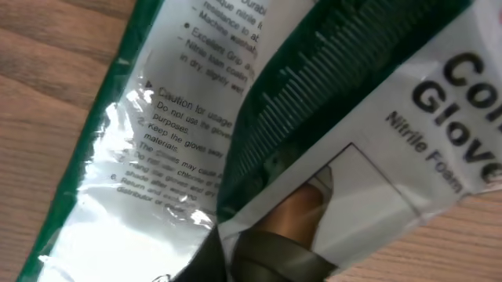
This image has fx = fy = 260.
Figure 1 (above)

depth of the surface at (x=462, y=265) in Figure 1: 10.6 cm
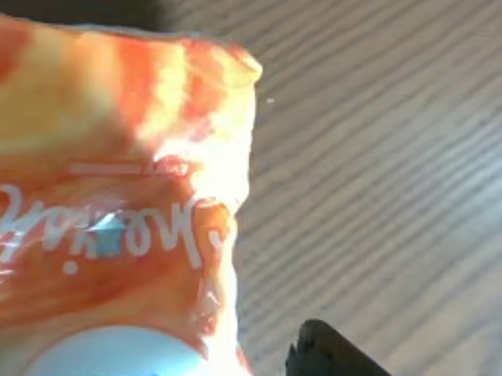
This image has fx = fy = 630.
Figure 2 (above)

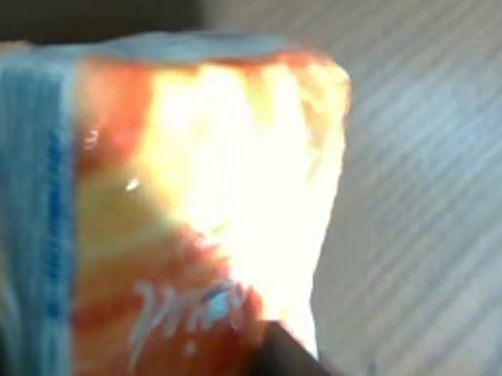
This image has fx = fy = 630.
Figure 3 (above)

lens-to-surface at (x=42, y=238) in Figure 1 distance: 10.4 cm
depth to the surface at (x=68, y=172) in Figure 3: 6.5 cm
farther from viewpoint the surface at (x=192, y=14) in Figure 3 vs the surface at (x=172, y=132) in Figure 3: The surface at (x=192, y=14) in Figure 3
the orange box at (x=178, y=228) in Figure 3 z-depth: 7.6 cm
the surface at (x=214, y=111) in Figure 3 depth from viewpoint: 7.6 cm
